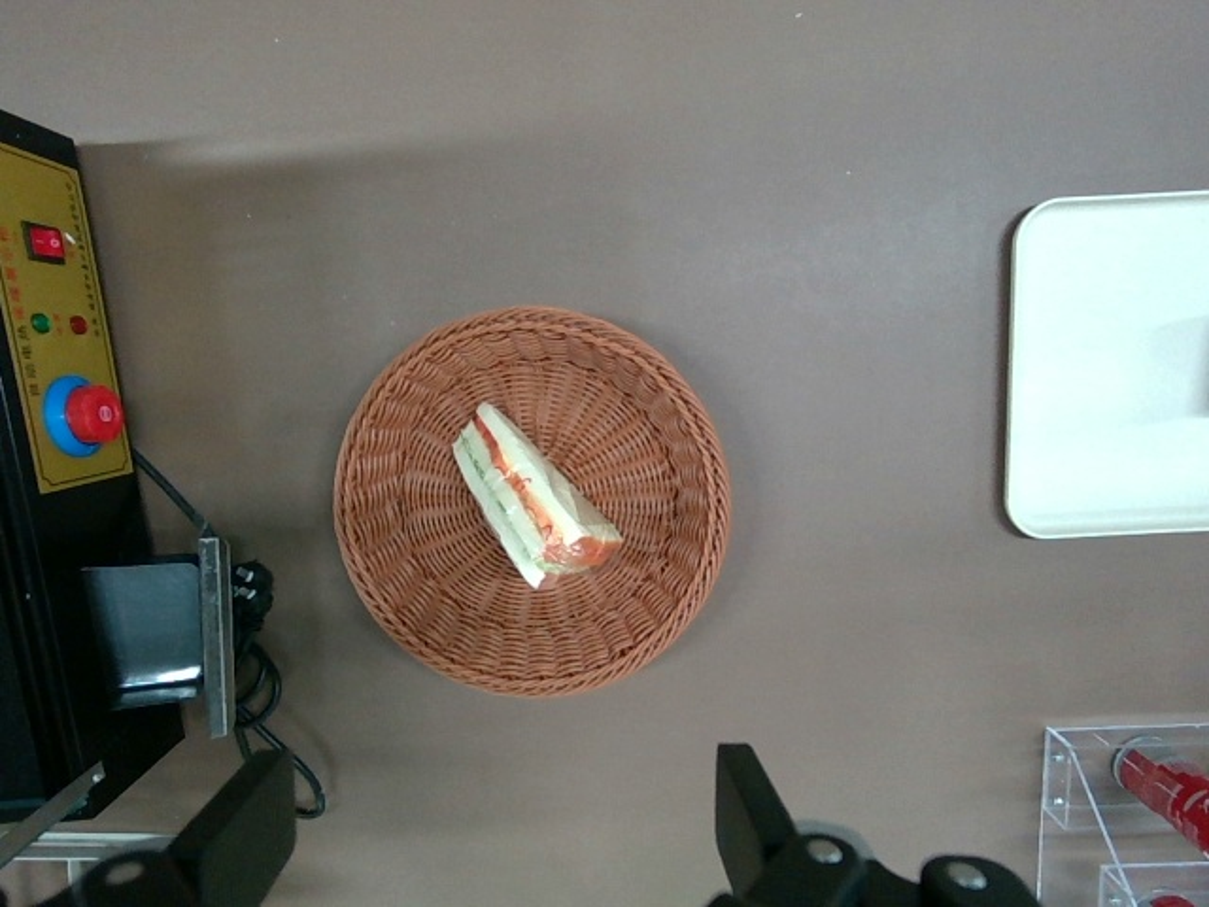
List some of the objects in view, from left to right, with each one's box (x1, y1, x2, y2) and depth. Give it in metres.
- black yellow control box: [0, 111, 183, 822]; 0.496 m
- brown wicker basket: [334, 308, 729, 697]; 0.570 m
- sandwich: [453, 402, 622, 588]; 0.480 m
- white tray: [1005, 191, 1209, 539]; 0.575 m
- clear acrylic rack: [1037, 724, 1209, 907]; 0.621 m
- red soda can: [1113, 737, 1209, 852]; 0.553 m

